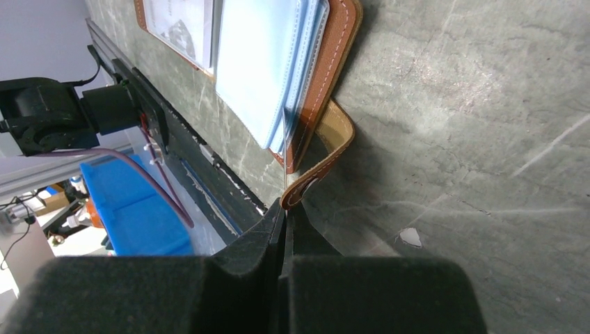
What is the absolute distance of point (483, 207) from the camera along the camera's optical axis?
94 millimetres

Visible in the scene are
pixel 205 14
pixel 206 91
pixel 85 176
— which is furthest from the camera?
pixel 85 176

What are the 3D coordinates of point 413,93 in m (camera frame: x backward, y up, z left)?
(-0.099, 0.024, -0.037)

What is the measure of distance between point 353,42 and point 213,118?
0.540 ft

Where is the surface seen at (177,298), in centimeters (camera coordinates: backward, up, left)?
(-3.0, -1.3, 1.2)

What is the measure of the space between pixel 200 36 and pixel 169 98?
179mm

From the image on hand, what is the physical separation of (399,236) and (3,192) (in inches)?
32.21

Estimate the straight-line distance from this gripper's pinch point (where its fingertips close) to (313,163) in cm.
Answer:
2.5

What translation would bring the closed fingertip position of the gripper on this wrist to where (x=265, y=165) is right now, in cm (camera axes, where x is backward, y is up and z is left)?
(-5.6, 1.9, 1.8)

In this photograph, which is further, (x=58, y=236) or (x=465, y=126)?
(x=58, y=236)

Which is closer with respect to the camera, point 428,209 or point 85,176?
point 428,209

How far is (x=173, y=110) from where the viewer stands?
0.343 meters

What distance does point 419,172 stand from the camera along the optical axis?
0.356 ft

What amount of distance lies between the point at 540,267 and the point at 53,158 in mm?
841

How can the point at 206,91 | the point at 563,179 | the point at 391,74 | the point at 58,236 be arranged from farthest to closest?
1. the point at 58,236
2. the point at 206,91
3. the point at 391,74
4. the point at 563,179

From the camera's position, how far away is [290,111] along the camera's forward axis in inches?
5.65

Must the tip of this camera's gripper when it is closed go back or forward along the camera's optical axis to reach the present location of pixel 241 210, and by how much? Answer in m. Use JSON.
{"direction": "forward", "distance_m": 0.125}

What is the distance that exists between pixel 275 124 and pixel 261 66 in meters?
0.029

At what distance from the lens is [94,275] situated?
0.032m

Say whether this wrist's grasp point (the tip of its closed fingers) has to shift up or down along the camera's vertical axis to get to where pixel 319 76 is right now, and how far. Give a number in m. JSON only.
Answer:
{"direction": "up", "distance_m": 0.054}

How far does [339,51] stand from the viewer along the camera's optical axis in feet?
0.349

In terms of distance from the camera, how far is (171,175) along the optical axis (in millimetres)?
459

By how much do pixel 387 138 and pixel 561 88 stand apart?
54 millimetres

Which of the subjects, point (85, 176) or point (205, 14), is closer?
point (205, 14)

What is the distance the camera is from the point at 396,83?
10.3 centimetres

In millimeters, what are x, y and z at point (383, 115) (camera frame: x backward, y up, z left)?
(-112, 19, -31)

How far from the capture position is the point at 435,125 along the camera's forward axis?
9.7 centimetres
